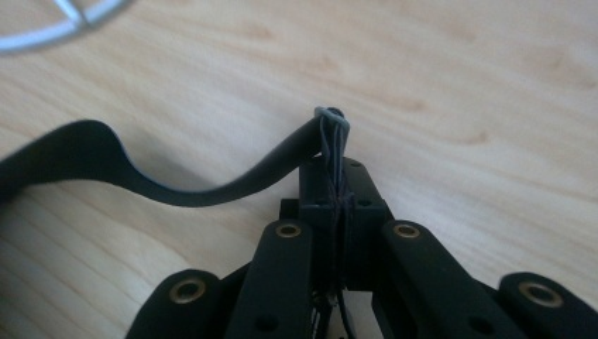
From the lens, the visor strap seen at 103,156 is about 11.7 centimeters away.
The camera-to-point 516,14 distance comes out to 17.9 centimeters.
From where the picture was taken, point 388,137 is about 14.2 centimeters away.
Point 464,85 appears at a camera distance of 15.7 centimeters.
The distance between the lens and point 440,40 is 16.7 centimeters.
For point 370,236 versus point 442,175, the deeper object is point 442,175.
